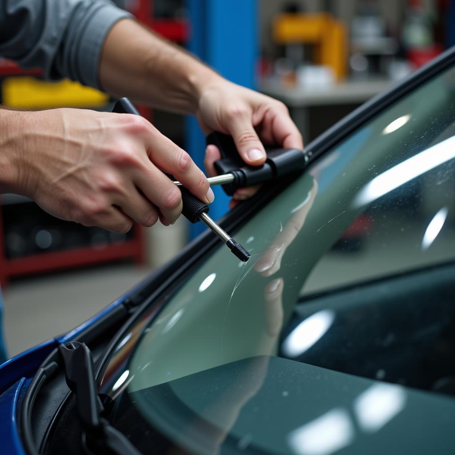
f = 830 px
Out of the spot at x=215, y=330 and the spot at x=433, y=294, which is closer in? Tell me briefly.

Looks like the spot at x=215, y=330.

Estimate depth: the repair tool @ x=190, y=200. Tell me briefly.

69.6cm, roughly.

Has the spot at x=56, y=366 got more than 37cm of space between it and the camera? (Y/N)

Y

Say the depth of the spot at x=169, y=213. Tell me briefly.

Somewhere near 69.0cm.

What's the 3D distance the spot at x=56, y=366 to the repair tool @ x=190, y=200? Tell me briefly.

Best guess: 18.2cm.

